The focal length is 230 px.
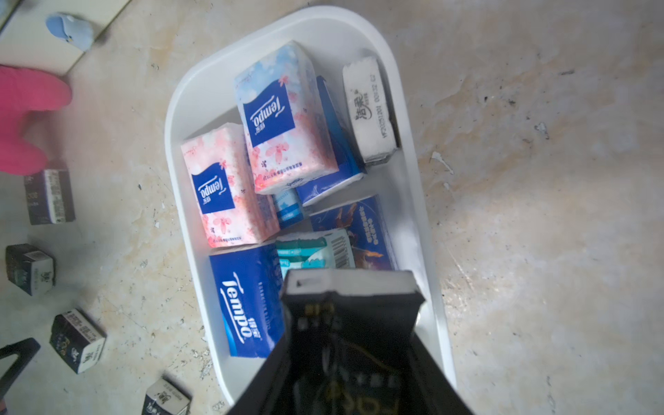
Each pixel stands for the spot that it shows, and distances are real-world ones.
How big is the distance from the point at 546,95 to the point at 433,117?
69 millimetres

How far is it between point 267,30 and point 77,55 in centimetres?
29.6

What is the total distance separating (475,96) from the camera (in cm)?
16.4

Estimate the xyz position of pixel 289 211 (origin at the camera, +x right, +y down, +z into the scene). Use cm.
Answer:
(-3.7, 0.6, 17.5)

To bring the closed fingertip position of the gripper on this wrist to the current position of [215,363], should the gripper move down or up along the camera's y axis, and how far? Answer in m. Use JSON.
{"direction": "down", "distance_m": 0.058}

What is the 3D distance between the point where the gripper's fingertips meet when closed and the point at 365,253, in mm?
72

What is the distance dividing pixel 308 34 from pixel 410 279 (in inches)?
5.42

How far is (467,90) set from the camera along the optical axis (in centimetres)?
16.5

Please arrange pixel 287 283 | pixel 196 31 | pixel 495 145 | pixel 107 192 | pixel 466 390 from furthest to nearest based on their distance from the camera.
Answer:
pixel 107 192
pixel 196 31
pixel 466 390
pixel 495 145
pixel 287 283

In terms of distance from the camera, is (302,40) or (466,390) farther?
(466,390)

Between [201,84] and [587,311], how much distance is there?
0.974 ft

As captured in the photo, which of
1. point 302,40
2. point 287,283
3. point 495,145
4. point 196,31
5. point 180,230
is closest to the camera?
point 287,283

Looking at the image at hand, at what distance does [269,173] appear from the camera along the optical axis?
14.4 cm

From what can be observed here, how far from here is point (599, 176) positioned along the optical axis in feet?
0.485

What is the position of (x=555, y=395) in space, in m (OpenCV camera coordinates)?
(0.155, 0.129, 0.167)

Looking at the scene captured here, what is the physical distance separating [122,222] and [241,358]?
0.237m

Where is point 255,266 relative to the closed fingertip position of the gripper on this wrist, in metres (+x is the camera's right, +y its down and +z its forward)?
(-0.057, -0.011, 0.060)

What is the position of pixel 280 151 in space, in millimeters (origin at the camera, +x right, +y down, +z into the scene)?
(-36, -29, 140)

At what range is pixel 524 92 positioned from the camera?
0.155 meters

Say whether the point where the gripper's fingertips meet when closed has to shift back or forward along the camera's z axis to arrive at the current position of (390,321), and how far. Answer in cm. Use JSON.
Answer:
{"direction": "back", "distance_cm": 3.2}

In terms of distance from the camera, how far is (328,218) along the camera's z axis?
6.69 inches

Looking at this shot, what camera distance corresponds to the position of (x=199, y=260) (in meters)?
0.168

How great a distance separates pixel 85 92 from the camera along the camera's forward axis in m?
0.281

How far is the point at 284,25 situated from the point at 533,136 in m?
0.172

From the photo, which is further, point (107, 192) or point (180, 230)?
point (107, 192)

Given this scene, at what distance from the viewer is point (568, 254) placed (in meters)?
0.157

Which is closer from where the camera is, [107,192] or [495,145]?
[495,145]
